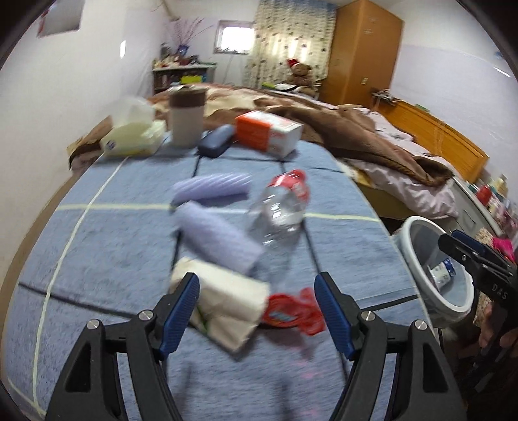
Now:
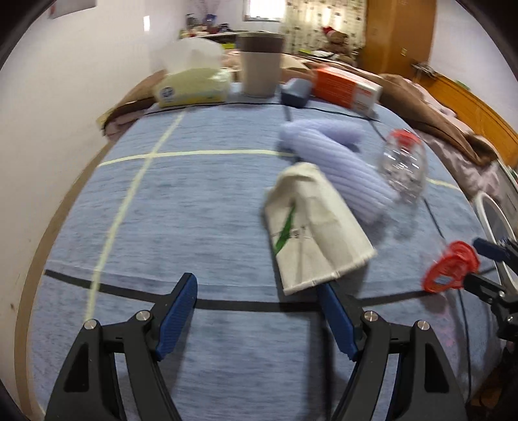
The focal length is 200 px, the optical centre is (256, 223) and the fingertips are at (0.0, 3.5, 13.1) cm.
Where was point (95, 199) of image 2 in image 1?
[52, 237]
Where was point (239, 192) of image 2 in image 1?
[135, 239]
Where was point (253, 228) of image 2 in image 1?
[136, 265]
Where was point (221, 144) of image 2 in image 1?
[134, 199]
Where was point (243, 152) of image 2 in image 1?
[146, 207]
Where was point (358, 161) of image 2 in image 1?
[219, 226]
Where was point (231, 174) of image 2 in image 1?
[133, 225]
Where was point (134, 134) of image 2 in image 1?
[82, 184]
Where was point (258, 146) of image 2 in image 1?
[158, 202]
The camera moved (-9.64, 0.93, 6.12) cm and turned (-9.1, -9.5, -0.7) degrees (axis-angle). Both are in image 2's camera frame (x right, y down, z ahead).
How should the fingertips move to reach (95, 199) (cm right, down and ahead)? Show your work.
Same point in image 1: (52, 237)
Lens distortion: too large to triangulate
Estimated depth: about 15.9 cm
Right of the camera: about -17.0 cm
Down from the camera: about -2.5 cm
From the fingertips = (right, down, depth) - fingertips = (-17.0, -2.5, 15.9) - (0.0, 3.5, 13.1) = (-17.0, -6.0, 2.8) cm
Would closing now pinch that exact spot? no
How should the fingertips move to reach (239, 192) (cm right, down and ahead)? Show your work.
Same point in image 1: (135, 239)
Lens distortion: too large to triangulate
Estimated depth: about 16.7 cm
Right of the camera = (x - centre x) * depth / focal length = (239 - 256) * 16.7 / 200 = -1.4 cm
Down from the camera = (y - centre y) * depth / focal length = (192 - 223) * 16.7 / 200 = -2.6 cm
From the fingertips = (right, down, depth) - fingertips = (-1.4, -2.6, 16.7) - (0.0, 3.5, 13.1) = (-1.4, -6.1, 3.6) cm
Would closing now pinch that exact spot? no
